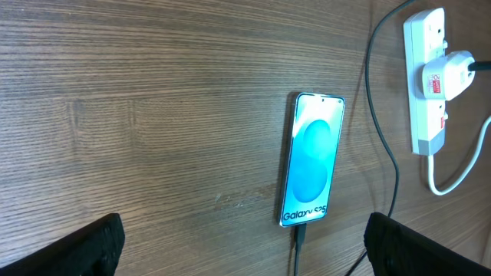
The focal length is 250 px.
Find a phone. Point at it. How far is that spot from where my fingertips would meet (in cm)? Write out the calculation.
Where the fingertips would meet: at (243, 226), depth ≈ 9.5 cm
Phone: at (316, 123), depth ≈ 26.3 cm
Ahead = object depth - fingertip depth = 26.3 - 9.5 = 16.8 cm
Right of the fingertips ≈ 7.5 cm
Down from the fingertips ≈ -5.0 cm
Straight-line distance = √(ahead² + right² + down²) = √(16.8² + 7.5² + (-5.0)²) = 19.1 cm
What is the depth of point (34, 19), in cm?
14.6
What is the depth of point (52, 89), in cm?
15.6
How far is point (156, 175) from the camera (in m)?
0.199
